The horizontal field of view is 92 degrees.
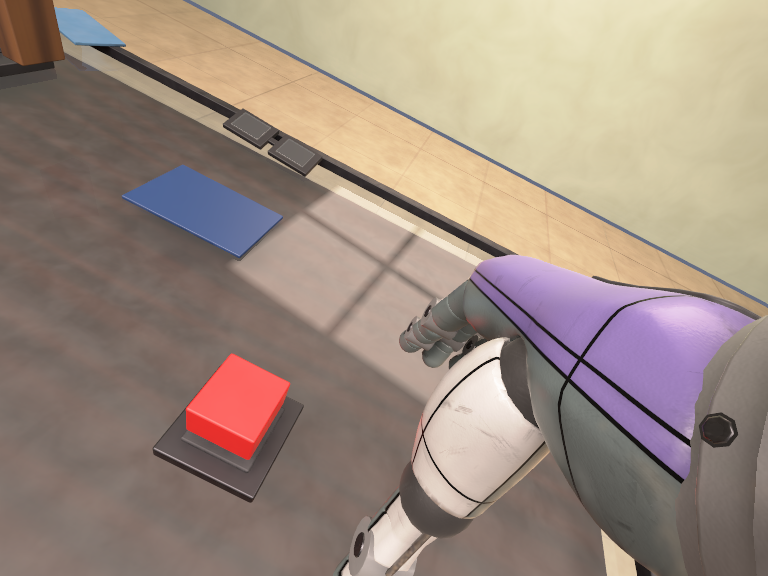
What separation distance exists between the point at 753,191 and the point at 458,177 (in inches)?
98.09

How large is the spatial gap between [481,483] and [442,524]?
0.019 m

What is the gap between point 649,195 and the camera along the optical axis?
10.916ft

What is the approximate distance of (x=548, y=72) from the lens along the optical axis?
300.1 cm

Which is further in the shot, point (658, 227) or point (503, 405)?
point (658, 227)

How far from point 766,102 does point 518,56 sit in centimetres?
182.8

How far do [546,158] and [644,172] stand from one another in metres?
0.824

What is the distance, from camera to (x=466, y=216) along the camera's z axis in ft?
8.447

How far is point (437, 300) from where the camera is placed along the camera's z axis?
0.177 metres

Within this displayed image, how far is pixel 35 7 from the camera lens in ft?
1.511

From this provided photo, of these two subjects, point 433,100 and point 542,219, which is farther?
point 433,100

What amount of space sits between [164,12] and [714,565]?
4.247 metres

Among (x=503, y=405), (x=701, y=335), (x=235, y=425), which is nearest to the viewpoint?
(x=701, y=335)

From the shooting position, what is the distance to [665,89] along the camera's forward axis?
2.848 m

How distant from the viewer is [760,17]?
8.123ft

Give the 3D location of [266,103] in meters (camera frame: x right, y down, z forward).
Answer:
(-0.840, -1.319, 2.632)

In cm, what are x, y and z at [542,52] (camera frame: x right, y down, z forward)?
(126.3, -187.7, 293.4)

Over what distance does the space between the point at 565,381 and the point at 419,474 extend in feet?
0.170

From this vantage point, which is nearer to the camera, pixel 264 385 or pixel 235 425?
pixel 235 425

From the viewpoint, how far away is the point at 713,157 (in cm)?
301.8

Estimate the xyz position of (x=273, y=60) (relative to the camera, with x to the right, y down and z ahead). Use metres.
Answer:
(-0.966, -1.990, 3.220)

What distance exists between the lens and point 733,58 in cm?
263.3

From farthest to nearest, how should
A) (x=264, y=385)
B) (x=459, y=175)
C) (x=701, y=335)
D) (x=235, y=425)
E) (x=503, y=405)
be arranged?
(x=459, y=175) → (x=264, y=385) → (x=235, y=425) → (x=503, y=405) → (x=701, y=335)
